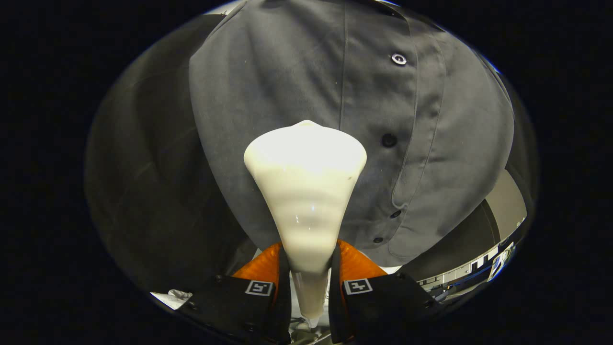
**Question:** Which is the closer of the two, the point at [272, 265] or the point at [357, 277]?
**Answer:** point at [357, 277]

**Question:** Which has the larger distance to the camera, the point at [345, 270] or the point at [264, 256]?
**Answer:** point at [264, 256]

**Question:** depth of the point at [339, 247]
Report lengths in inches. Roughly is fine. Number only.
**Answer:** 5

**Question:** How far is the point at [272, 265] away from the point at [345, 270] (inches)? Roughly is fine. Number only.
**Answer:** 2

